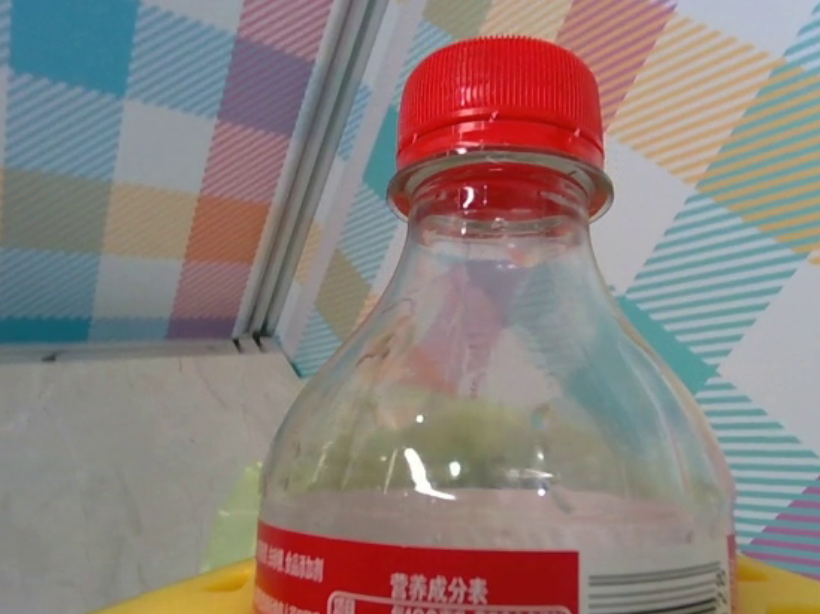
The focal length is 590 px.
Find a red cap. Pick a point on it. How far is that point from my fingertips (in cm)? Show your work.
Where the fingertips would meet: pixel (480, 581), depth ≈ 9.3 cm
Red cap: pixel (496, 93), depth ≈ 7.5 cm
Forward = object depth - fingertip depth = 7.5 - 9.3 = -1.8 cm
Right of the fingertips ≈ 0.2 cm
Down from the fingertips ≈ -6.9 cm
Total distance = √(forward² + right² + down²) = √((-1.8)² + 0.2² + (-6.9)²) = 7.1 cm
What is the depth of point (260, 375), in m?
0.71
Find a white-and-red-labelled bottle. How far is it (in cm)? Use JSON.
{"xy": [496, 529], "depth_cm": 5.4}
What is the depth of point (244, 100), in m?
0.62
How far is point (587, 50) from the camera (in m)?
0.45
